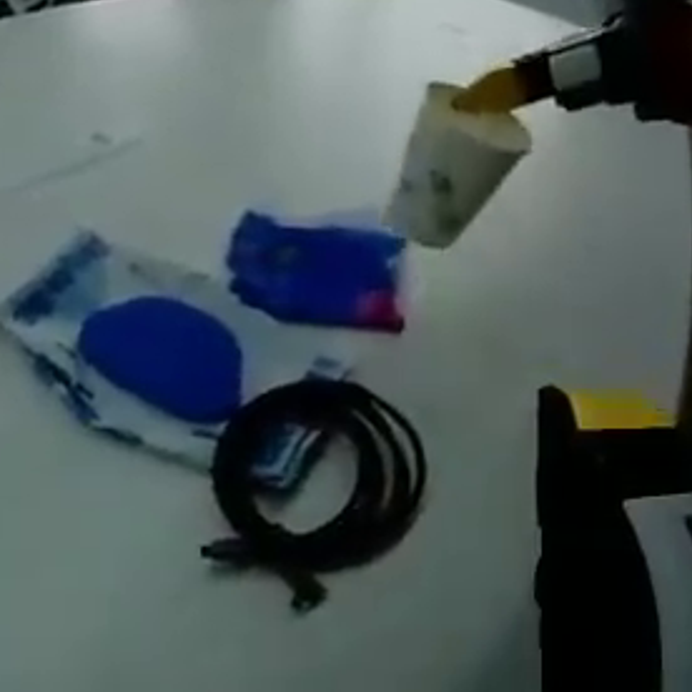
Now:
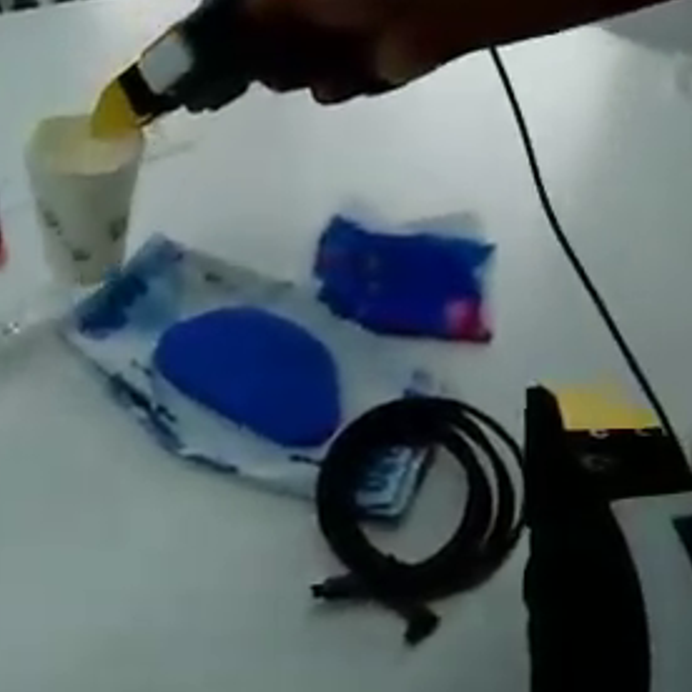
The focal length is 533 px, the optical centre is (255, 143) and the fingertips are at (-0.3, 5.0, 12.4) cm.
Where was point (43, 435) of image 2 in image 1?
out of view
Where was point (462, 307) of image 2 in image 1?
[375, 296]
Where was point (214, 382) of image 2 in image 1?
[128, 363]
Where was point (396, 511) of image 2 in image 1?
[285, 484]
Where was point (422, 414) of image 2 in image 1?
[321, 396]
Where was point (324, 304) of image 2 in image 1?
[235, 294]
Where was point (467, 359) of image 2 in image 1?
[374, 346]
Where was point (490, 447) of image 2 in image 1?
[386, 428]
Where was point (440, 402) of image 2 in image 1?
[341, 385]
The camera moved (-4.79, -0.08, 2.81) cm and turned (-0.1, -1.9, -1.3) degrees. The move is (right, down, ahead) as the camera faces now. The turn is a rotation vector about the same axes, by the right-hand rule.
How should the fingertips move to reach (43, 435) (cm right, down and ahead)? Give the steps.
Same point in image 1: out of view, so can't triangulate
Depth ~ 24.0 cm
Right of the camera ~ -11.4 cm
Down from the camera ~ 15.7 cm
Offset = (right, down, depth) - fingertips = (-11.4, 15.7, 24.0) - (-0.3, 5.0, 12.4) = (-11.1, 10.7, 11.6) cm
Would closing now pinch that exact spot? no
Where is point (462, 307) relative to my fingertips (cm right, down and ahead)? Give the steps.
Same point in image 1: (375, 296)
Lens distortion: too large to triangulate
Depth ~ 33.5 cm
Right of the camera ~ 14.2 cm
Down from the camera ~ 11.2 cm
Offset = (right, down, depth) - fingertips = (14.2, 11.2, 33.5) - (-0.3, 5.0, 12.4) = (14.5, 6.2, 21.1) cm
Would closing now pinch that exact spot? no
